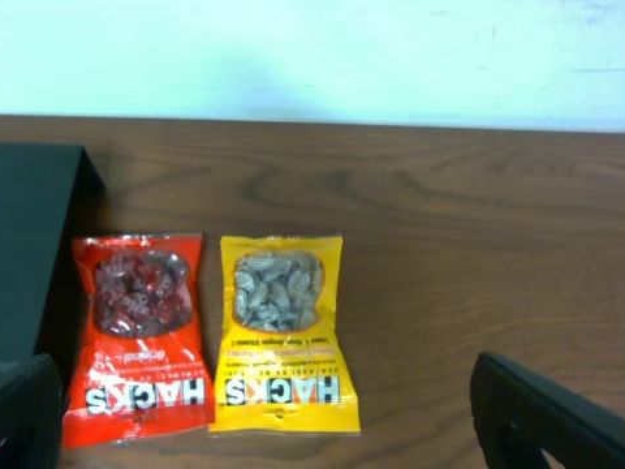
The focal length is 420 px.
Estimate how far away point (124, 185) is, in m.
0.426
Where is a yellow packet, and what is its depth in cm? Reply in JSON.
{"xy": [284, 391], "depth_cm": 33.0}
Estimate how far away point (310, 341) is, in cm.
33.7
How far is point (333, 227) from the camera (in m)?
0.424
